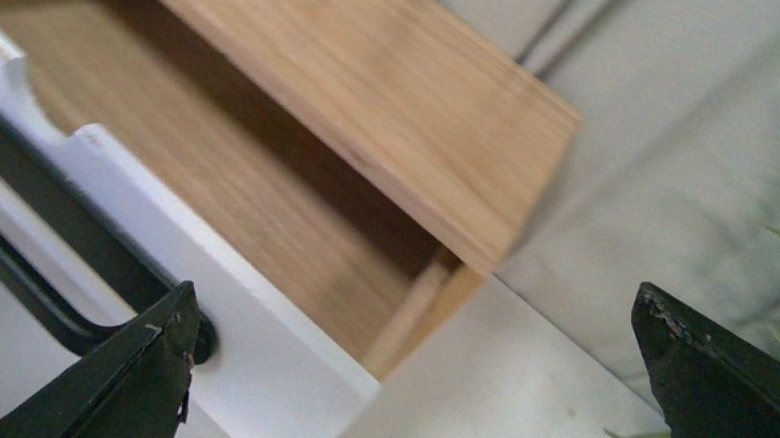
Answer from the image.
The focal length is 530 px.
### Left or right: which way must the jaws travel to line up with the drawer seen at x=314, y=220?
(A) right (B) left
(B) left

### Along the approach vector, what's the offset from the TCP to the drawer seen at x=314, y=220?
(A) 19 centimetres (B) 13 centimetres
(A) 19 centimetres

